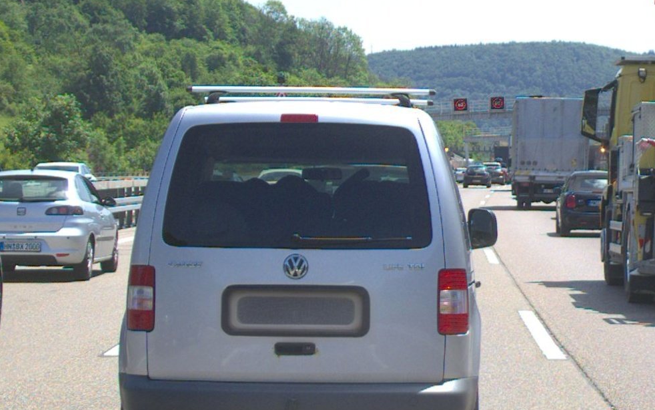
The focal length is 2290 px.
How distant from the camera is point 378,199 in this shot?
10.3 meters

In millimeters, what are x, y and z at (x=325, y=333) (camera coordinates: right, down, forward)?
(-9, 569, 10201)

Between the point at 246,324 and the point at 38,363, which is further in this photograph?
the point at 38,363

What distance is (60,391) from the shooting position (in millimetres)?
15131

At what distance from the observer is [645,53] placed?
28898 mm

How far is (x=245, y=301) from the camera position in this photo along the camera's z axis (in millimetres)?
10155

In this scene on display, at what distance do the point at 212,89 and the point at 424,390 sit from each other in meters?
1.97

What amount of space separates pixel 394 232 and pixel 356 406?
0.82 metres

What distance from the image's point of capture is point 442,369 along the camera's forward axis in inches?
402

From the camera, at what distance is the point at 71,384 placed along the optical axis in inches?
614

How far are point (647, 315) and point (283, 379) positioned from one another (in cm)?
1313

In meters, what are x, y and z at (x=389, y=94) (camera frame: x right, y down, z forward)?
(0.30, -0.53, 11.13)

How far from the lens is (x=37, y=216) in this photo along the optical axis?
95.2 ft

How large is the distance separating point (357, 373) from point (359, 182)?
0.84 metres

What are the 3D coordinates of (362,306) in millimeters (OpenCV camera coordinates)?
(155, 448, 10149)

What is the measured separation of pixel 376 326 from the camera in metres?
10.1

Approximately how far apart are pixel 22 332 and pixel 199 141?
1027 centimetres

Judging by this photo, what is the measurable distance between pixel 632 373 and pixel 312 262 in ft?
22.6

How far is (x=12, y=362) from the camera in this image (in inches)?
686
